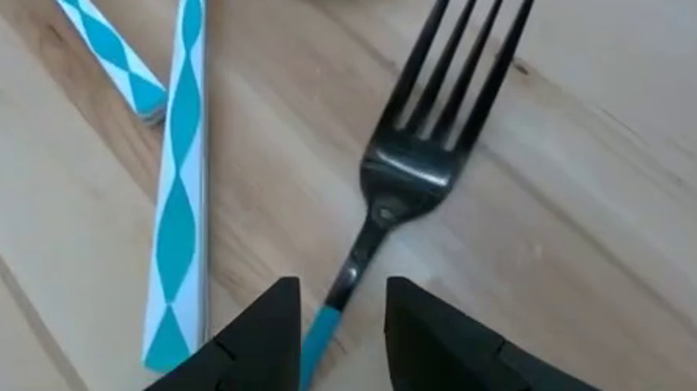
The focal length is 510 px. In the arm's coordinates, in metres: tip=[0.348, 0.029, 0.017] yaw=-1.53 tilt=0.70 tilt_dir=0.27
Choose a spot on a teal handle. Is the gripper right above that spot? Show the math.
Teal handle: at (318, 335)
Spot straight below the gripper: (355, 307)
Error right in the image ≈ -0.009 m
Error up in the image ≈ -0.007 m
Image right, in the arm's axes = (cos(yaw), sin(yaw)) = (cos(-1.53), sin(-1.53)) = (0.041, -0.999)
Image up, in the arm's axes = (-sin(yaw), cos(yaw)) = (0.999, 0.041)
Move = error right * image right + error up * image up = -0.009 * (0.041, -0.999) + (-0.007) * (0.999, 0.041) = (-0.007, 0.009) m
New position = tip + move = (0.348, 0.029) + (-0.007, 0.009) = (0.341, 0.038) m
Distance to move = sqrt((-0.007)^2 + 0.009^2) = 0.011 m
Lined up (within 0.02 m)? 0.011 < 0.02, so yes
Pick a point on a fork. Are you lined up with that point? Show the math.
Fork: at (412, 163)
Spot straight below the gripper: (355, 307)
Error right in the image ≈ 0.016 m
Error up in the image ≈ 0.036 m
Image right, in the arm's axes = (cos(yaw), sin(yaw)) = (cos(-1.53), sin(-1.53)) = (0.041, -0.999)
Image up, in the arm's axes = (-sin(yaw), cos(yaw)) = (0.999, 0.041)
Move = error right * image right + error up * image up = 0.016 * (0.041, -0.999) + 0.036 * (0.999, 0.041) = (0.037, -0.015) m
New position = tip + move = (0.348, 0.029) + (0.037, -0.015) = (0.385, 0.014) m
Distance to move = sqrt(0.037^2 + (-0.015)^2) = 0.040 m
Lined up (within 0.02 m)? 0.040 >= 0.02, so no
